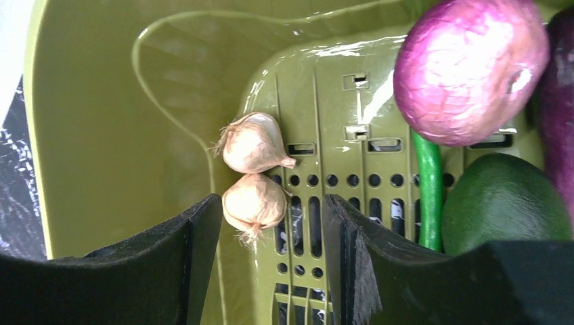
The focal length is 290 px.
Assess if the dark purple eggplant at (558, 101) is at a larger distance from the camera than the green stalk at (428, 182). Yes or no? No
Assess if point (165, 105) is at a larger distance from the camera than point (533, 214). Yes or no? Yes
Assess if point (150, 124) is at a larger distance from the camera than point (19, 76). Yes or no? No
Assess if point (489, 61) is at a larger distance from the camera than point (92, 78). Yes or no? No
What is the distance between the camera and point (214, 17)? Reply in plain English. Looks like 161 millimetres.
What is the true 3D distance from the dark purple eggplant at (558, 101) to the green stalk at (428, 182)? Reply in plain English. About 76 millimetres.
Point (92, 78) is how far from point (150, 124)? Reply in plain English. Around 41 millimetres.
